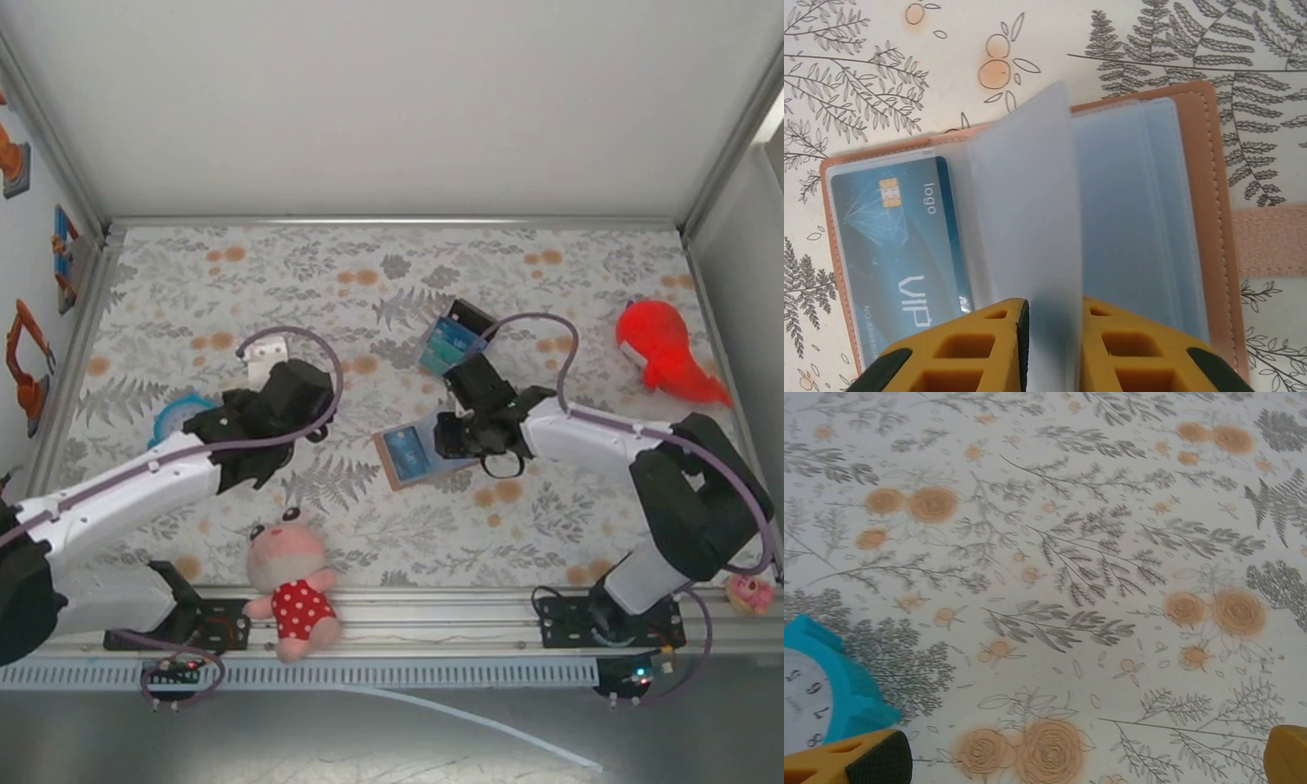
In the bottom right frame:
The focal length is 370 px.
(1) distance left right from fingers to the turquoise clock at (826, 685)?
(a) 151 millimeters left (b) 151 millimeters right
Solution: a
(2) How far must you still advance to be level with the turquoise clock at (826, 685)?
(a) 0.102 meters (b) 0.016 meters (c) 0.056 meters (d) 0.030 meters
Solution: a
